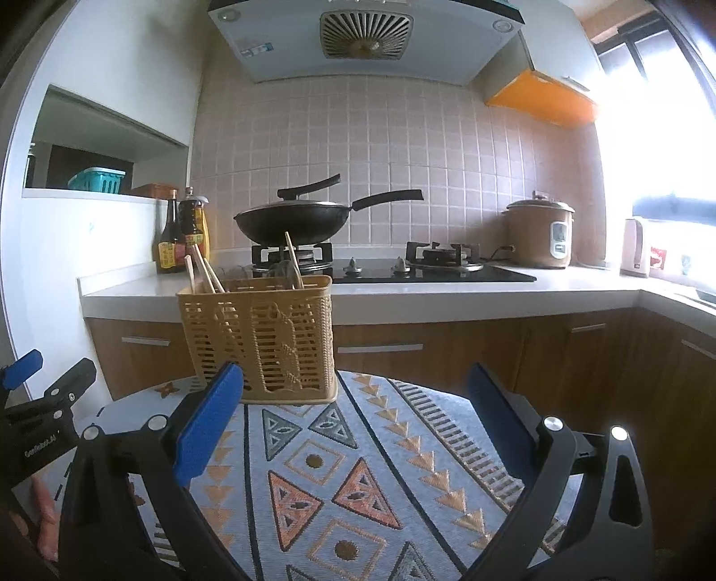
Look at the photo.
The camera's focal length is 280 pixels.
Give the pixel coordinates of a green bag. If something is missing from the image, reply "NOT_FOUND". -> NOT_FOUND
